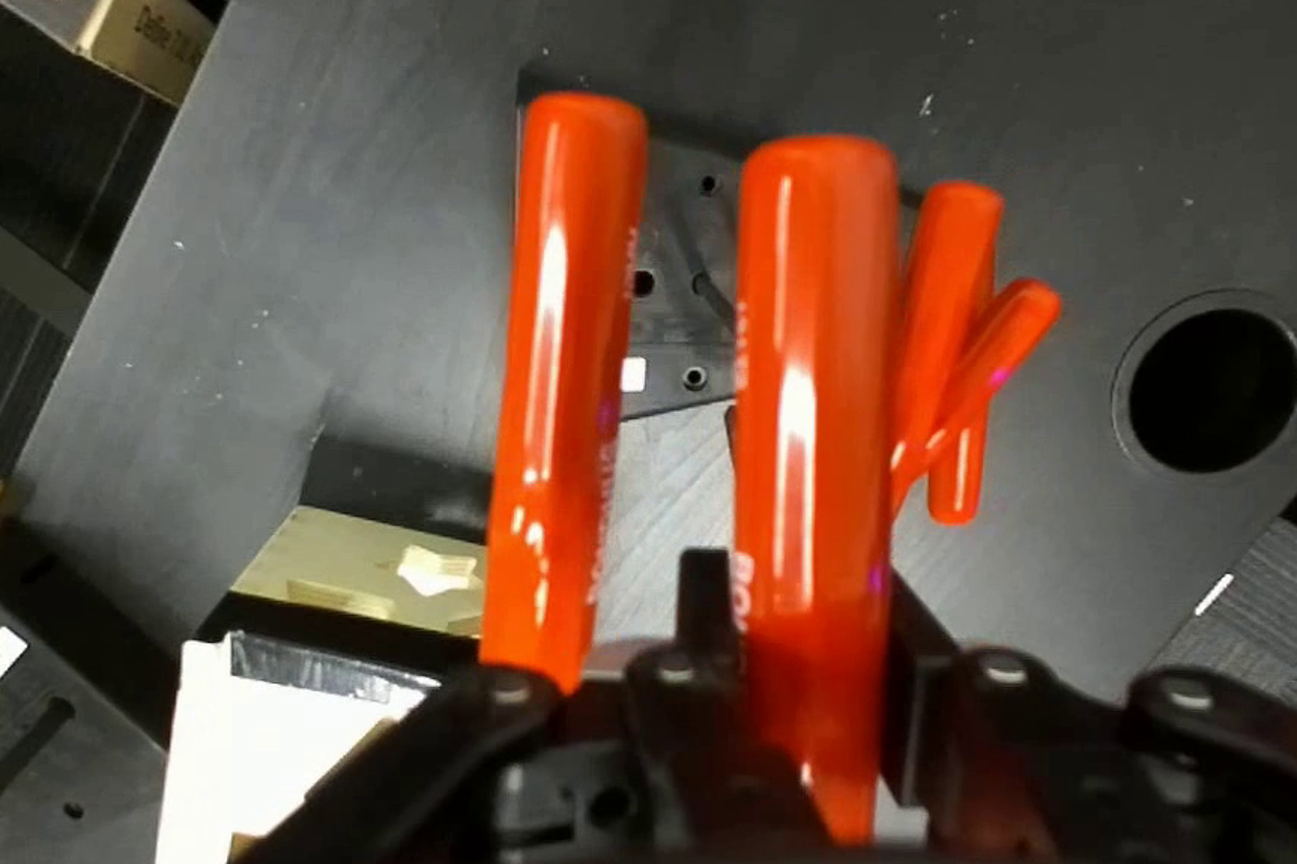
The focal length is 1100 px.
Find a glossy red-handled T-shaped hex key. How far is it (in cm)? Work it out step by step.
Location: (585, 132)
Edge pixels: (504, 385), (619, 397)
Apparent size = √((619 - 504)² + (397 - 385)²) = 116 px
Actual size ≈ 1.7 cm
Depth = focal length · actual size / apparent size = 1100 · 1.7 / 116 = 16.1 cm
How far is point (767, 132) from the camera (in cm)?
45.7
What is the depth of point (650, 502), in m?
0.509
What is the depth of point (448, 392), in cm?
49.3
